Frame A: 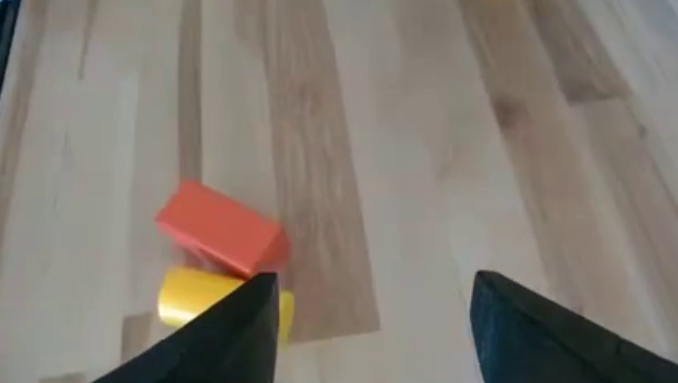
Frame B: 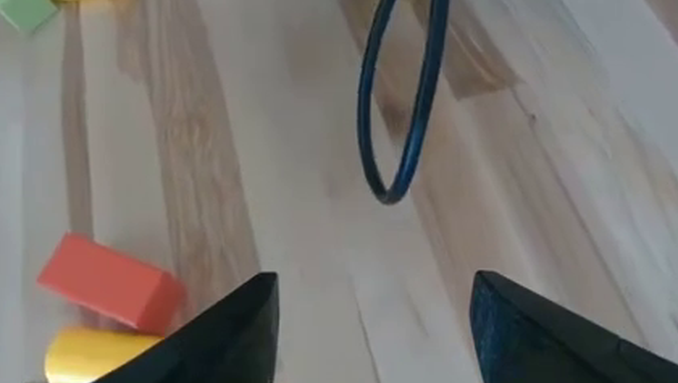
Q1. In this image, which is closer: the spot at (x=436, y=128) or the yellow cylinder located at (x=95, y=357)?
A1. the yellow cylinder located at (x=95, y=357)

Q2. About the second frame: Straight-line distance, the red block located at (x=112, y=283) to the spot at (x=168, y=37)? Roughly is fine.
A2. 185mm

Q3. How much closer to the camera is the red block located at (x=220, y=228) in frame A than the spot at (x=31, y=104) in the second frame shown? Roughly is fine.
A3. 85mm

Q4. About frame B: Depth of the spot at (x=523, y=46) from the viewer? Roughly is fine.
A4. 320mm

